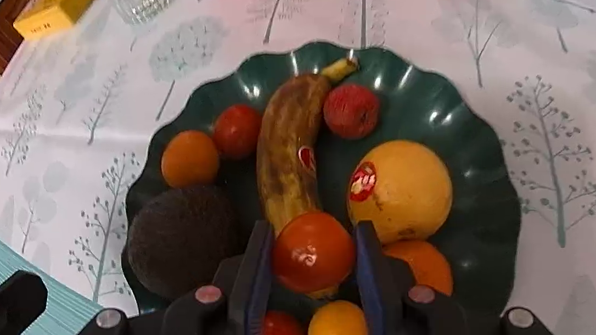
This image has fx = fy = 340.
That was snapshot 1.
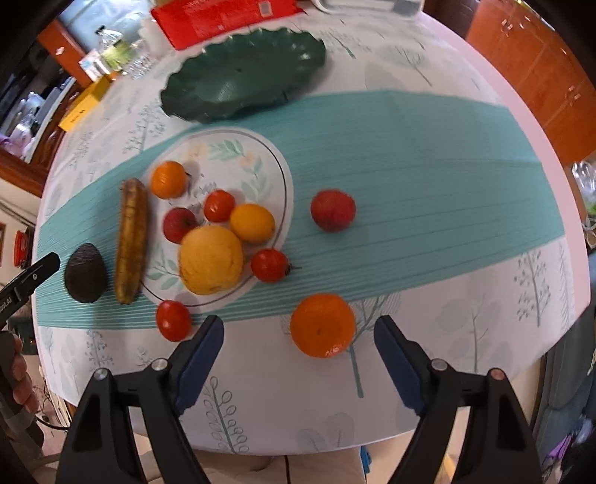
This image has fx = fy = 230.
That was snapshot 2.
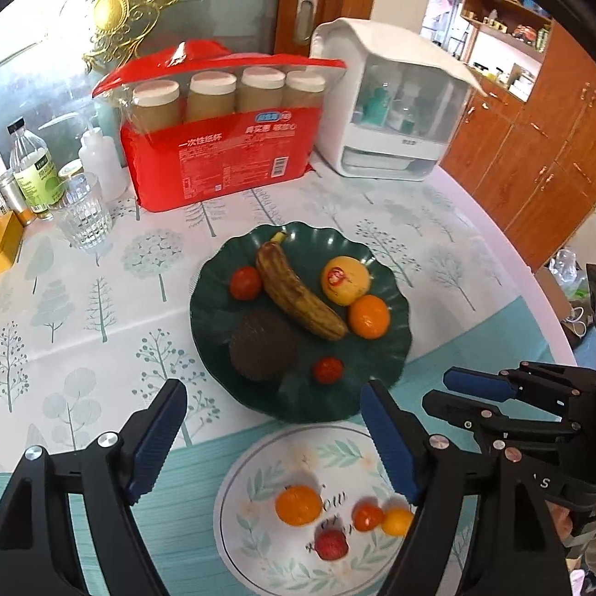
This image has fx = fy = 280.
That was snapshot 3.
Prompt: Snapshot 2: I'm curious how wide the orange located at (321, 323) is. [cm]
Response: 4.6 centimetres

